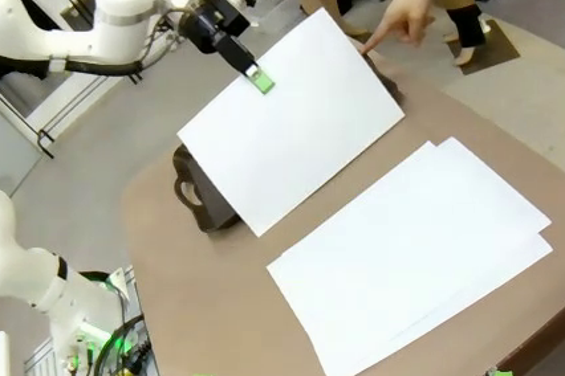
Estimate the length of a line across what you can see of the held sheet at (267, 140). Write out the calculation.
Actual size ~ 29.3 cm
Edges: (215, 184), (363, 61)
Size in pixels = sqrt((363 - 215)**2 + (184 - 61)**2) = 192 px
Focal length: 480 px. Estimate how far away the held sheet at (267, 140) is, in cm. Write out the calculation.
Distance = focal length * actual size / size in pixels = 480 * 29.3 / 192 = 73.2 cm
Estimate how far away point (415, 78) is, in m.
0.778
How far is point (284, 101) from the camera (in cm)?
68.8
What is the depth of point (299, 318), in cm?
60.1
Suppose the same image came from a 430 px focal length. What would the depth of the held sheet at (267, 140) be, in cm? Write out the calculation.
Distance = focal length * actual size / size in pixels = 430 * 29.3 / 192 = 65.6 cm
